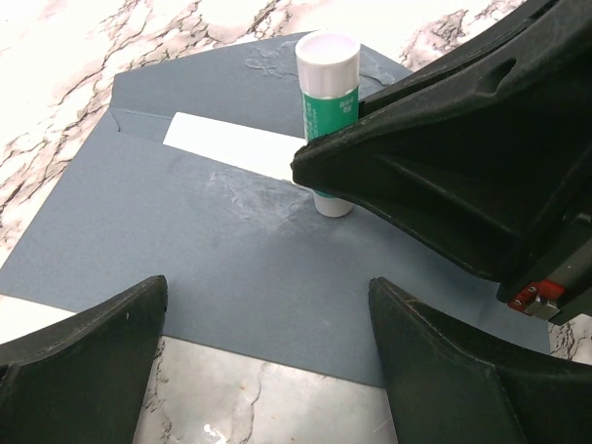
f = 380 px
Q: Should you shift left or right to be lined up with the glue stick?
A: right
Q: Check the distance from my fingertips to the envelope. Measure in centimetres.
A: 0.9
Q: Along the approach axis, how far is the glue stick ahead of the jaws? Measure in centimetres.
A: 3.3
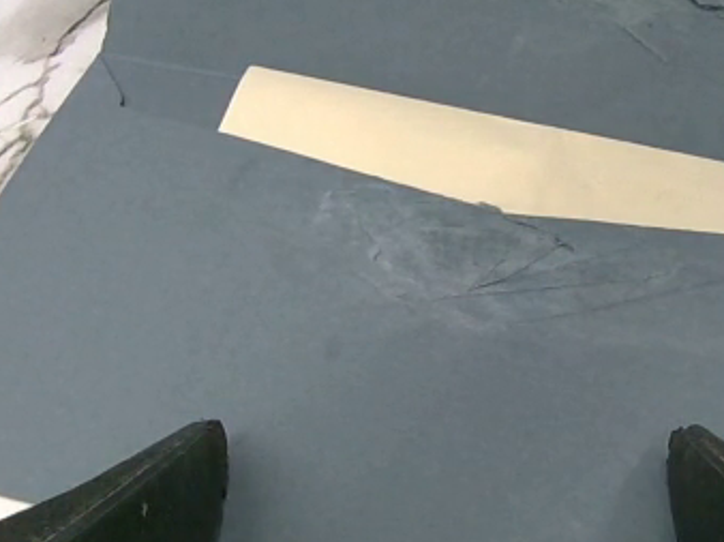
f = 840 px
Q: Check the distance from my fingertips to the envelope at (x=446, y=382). Measure in centimetres.
A: 1.5
